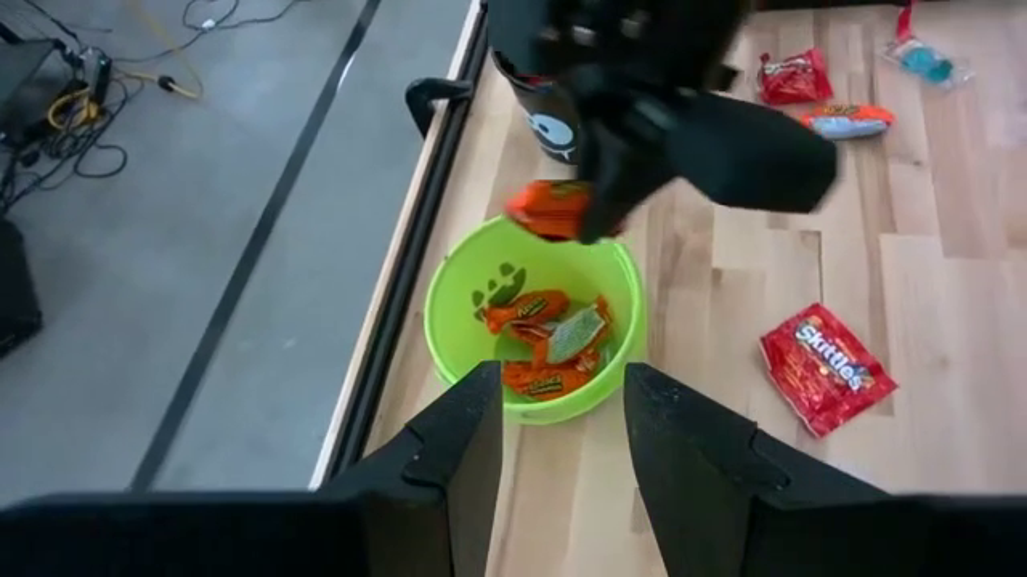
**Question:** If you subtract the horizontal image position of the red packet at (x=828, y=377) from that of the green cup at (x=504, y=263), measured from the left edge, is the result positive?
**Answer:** No.

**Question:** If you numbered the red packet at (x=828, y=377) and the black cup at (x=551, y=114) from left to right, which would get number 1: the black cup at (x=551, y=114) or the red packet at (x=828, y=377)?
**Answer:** The black cup.

